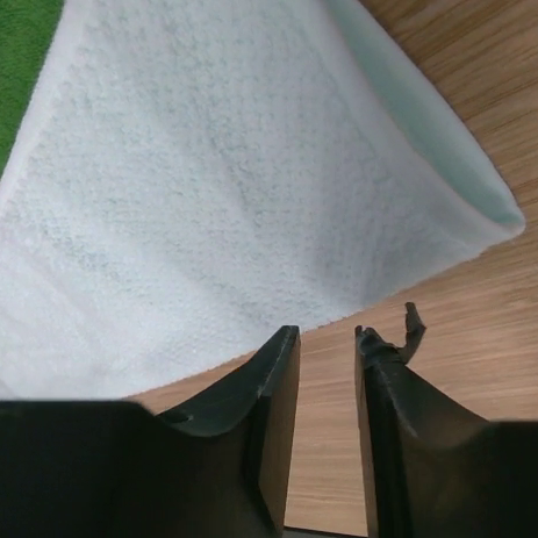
how far till the fingertips are even with the green towel at (5,34)
Report lengths in cm. Answer in JSON.
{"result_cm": 6.2}
On which side, left or right, of the fingers is the green towel at (5,34)? Answer in JSON.
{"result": "left"}
